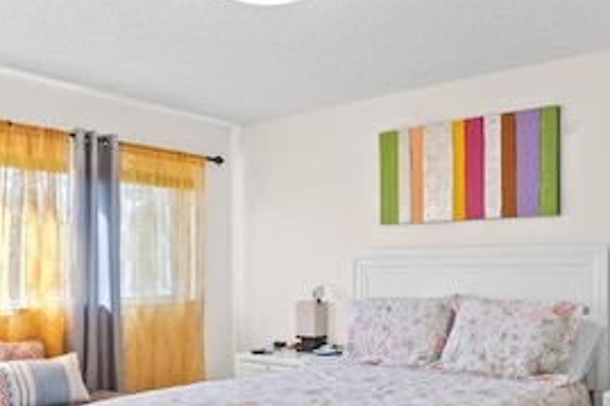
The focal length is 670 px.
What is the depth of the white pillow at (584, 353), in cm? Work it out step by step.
Endpoints: (593, 317), (574, 382)
Real size ≈ 35.8 cm
Size in pixels = √((593 - 574)² + (382 - 317)²) = 68 px
Distance = focal length · real size / size in pixels = 670 · 35.8 / 68 = 352.7 cm
